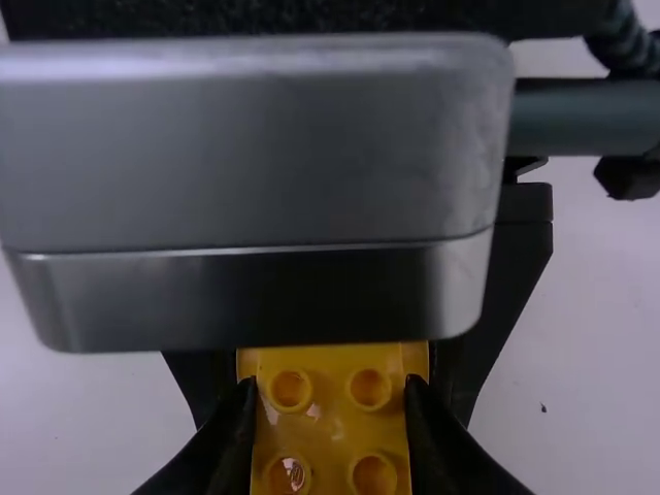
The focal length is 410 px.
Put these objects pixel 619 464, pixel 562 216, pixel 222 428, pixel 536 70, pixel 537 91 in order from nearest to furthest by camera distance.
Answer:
pixel 537 91 → pixel 222 428 → pixel 619 464 → pixel 562 216 → pixel 536 70

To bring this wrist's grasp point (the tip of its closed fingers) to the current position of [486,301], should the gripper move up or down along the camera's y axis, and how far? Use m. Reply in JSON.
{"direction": "up", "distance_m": 0.024}

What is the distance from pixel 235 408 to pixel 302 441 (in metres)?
0.016

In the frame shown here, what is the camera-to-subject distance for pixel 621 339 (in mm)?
142

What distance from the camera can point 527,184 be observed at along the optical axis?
84 millimetres

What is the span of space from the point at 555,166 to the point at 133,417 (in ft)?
0.624

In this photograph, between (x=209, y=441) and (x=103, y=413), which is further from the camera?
(x=103, y=413)

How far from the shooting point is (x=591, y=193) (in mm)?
165

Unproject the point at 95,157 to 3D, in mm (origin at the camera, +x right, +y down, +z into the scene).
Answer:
(-17, -7, 29)

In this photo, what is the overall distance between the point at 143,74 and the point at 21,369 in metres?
0.161

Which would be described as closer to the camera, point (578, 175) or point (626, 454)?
point (626, 454)

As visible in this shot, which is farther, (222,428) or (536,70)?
(536,70)

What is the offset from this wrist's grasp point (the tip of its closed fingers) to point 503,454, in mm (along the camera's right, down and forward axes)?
(55, 30, 34)

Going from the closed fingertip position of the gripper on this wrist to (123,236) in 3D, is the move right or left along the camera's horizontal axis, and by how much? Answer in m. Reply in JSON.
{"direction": "left", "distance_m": 0.017}

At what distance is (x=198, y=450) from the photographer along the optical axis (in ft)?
0.204

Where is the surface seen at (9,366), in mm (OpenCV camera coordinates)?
(-115, 41, 144)

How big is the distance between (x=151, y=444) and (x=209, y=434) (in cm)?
8.4

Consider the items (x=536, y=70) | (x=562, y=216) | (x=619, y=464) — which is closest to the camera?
(x=619, y=464)

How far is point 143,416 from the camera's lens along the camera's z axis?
0.446 feet

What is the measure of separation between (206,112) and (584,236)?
6.66 inches

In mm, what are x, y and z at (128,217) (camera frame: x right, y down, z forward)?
(-16, -3, 31)

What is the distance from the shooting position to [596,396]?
13.5cm

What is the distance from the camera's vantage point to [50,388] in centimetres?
14.0

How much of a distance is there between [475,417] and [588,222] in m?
0.090

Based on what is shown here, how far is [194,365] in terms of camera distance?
0.312ft

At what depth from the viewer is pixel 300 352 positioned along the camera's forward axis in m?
0.088

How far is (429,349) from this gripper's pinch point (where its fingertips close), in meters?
0.027
